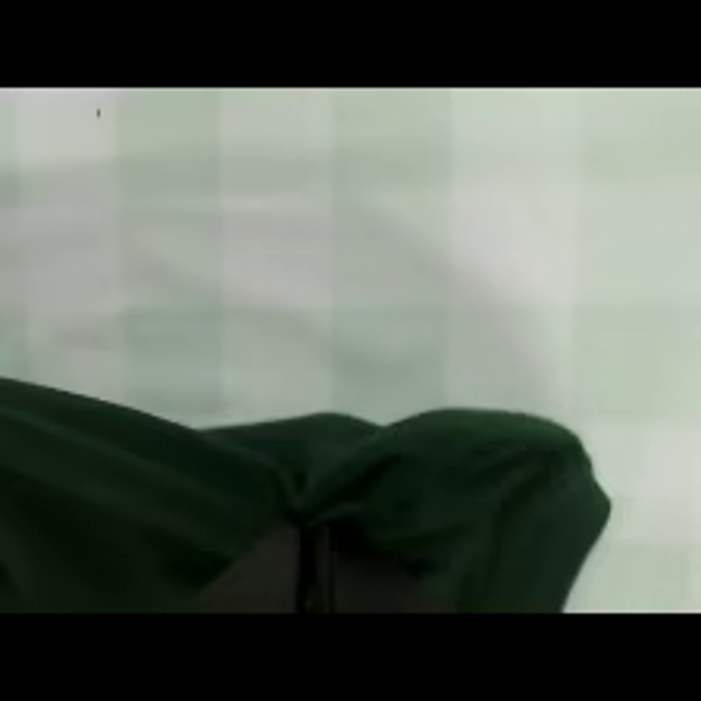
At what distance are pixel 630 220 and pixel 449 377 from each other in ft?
0.254

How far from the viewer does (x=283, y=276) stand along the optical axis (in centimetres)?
26.2

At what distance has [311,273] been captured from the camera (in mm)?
260

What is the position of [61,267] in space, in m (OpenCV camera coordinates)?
(-0.095, -0.048, 0.281)

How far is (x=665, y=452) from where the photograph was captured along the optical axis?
0.242 m

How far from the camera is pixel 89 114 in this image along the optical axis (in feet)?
0.885

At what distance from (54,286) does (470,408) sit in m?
0.166

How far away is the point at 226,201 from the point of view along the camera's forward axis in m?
0.263

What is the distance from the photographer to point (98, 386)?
28.3 centimetres

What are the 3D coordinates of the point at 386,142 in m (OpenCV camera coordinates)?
(0.028, -0.086, 0.249)

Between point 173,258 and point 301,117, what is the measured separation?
6.9 cm

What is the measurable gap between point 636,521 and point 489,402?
6.4 cm

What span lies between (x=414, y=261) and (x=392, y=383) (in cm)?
4.4

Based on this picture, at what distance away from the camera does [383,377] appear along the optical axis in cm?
25.9

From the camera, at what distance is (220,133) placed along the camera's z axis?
26.1 centimetres

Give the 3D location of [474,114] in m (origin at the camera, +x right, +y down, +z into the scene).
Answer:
(0.057, -0.093, 0.242)

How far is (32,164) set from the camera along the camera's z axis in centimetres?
27.7

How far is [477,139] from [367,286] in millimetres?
61
